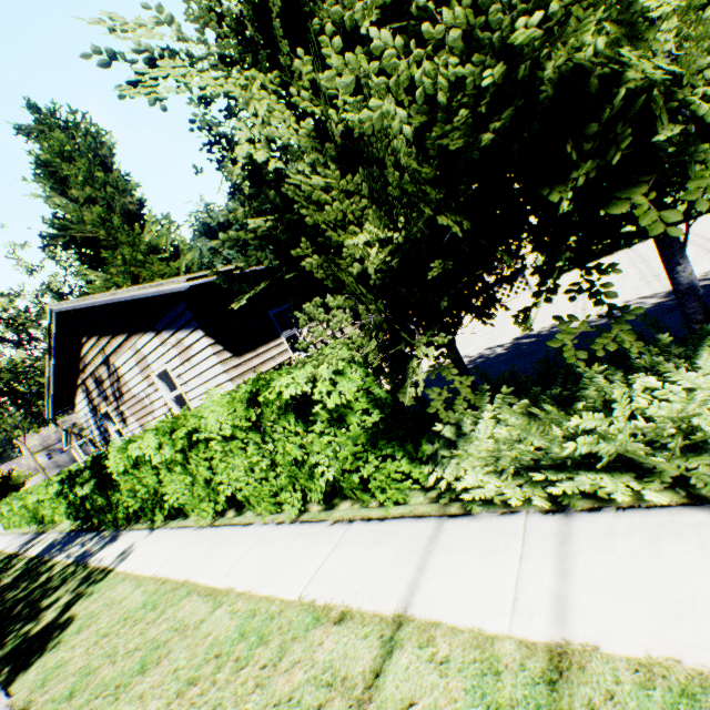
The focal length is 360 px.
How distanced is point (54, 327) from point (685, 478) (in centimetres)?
1445

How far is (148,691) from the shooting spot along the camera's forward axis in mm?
3531

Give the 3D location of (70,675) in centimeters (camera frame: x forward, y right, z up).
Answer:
(448, -359, -404)

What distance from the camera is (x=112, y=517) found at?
10.6 m

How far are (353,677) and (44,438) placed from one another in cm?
9291

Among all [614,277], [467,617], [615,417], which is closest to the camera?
[467,617]

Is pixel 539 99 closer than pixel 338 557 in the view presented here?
Yes

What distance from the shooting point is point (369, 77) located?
2.61 m

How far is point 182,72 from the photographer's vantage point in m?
2.65

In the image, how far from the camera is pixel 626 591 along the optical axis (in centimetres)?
227

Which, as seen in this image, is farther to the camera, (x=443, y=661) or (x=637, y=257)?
(x=637, y=257)

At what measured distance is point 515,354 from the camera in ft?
25.8

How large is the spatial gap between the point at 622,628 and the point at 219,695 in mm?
3209

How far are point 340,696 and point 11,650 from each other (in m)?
7.24

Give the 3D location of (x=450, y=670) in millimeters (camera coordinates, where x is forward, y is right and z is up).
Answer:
(2334, 631, -2075)

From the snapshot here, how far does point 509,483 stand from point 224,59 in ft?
16.2

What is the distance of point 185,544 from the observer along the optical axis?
22.0 feet

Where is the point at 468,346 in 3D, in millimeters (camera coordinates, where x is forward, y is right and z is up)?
(10531, 3373, 247)

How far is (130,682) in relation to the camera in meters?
3.79

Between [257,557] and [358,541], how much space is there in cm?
173

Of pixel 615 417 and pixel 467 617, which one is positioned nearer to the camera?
pixel 467 617

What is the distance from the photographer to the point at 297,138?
325 cm

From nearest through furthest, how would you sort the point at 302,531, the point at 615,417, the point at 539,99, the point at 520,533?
the point at 539,99 < the point at 615,417 < the point at 520,533 < the point at 302,531
